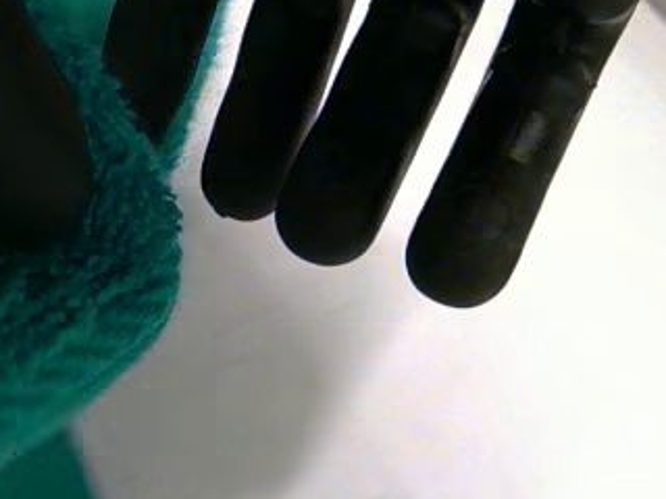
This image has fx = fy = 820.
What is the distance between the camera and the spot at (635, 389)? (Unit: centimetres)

26.5

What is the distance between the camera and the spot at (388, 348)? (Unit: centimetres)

20.5

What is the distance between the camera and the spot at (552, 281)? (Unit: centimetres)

27.5

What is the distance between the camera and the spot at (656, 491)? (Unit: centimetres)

23.7

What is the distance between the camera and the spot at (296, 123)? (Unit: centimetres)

13.9

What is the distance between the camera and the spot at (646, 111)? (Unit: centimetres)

45.5

